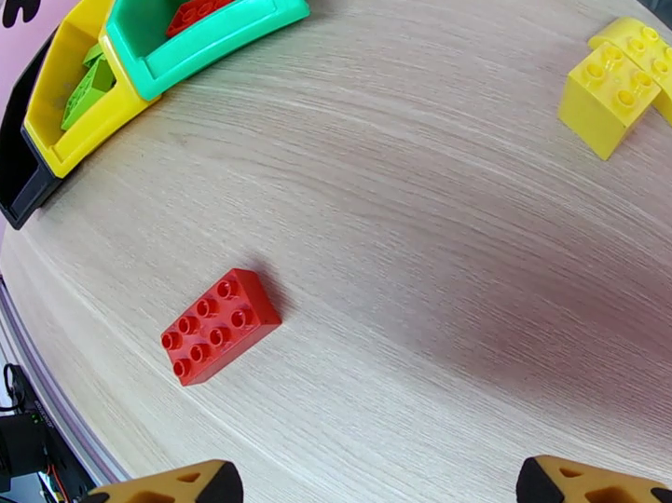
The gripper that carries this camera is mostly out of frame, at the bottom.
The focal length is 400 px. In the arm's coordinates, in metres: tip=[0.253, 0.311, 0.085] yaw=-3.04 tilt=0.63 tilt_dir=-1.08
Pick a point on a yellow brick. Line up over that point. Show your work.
Yellow brick: at (609, 93)
Where the gripper would land: (428, 418)
Gap right in the image ~ 0.082 m
Gap up in the image ~ 0.125 m
Image right, in the arm's axes = (cos(yaw), sin(yaw)) = (cos(-3.04), sin(-3.04)) = (-0.995, -0.101)
Image up, in the arm's axes = (-sin(yaw), cos(yaw)) = (0.101, -0.995)
Move = gap right * image right + gap up * image up = 0.082 * (-0.995, -0.101) + 0.125 * (0.101, -0.995) = (-0.069, -0.133) m
New position = tip + move = (0.253, 0.311) + (-0.069, -0.133) = (0.184, 0.178) m
Distance to move = sqrt((-0.069)**2 + (-0.133)**2) = 0.150 m
Already lined up (within 0.02 m)? 0.150 >= 0.02, so no
